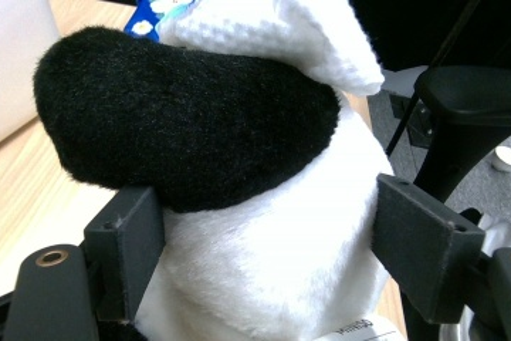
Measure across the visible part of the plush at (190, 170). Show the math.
True size ≈ 9.8 cm
Edges: (67, 170), (391, 170)
Apparent size = 391 - 67 = 324 px
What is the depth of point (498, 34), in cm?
101.2
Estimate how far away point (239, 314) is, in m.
0.086
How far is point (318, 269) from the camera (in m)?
0.089
